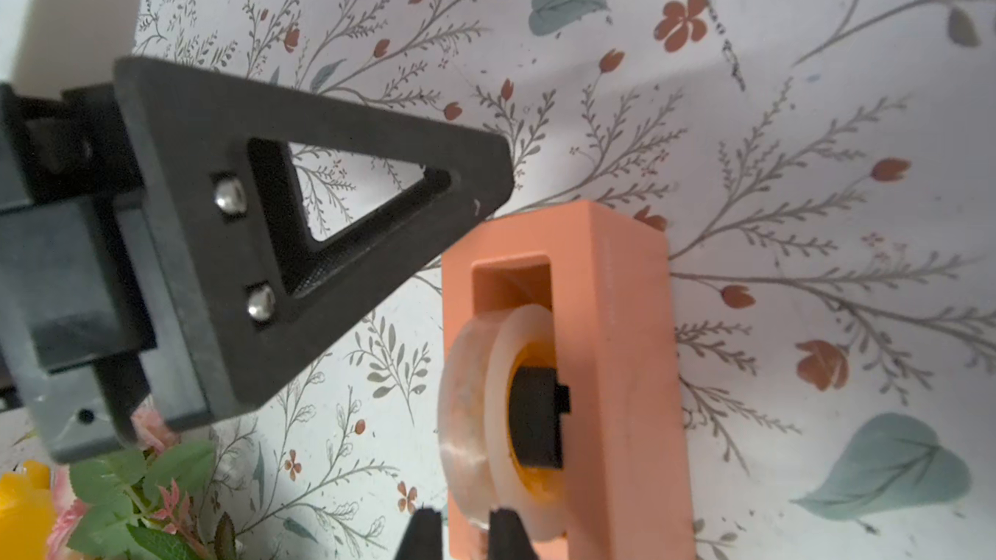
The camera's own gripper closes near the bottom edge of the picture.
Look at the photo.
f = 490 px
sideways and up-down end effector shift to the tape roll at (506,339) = Right by 0.3 inches, then up by 1.0 inches
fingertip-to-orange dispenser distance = 2.2 inches
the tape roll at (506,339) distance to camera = 4.3 inches
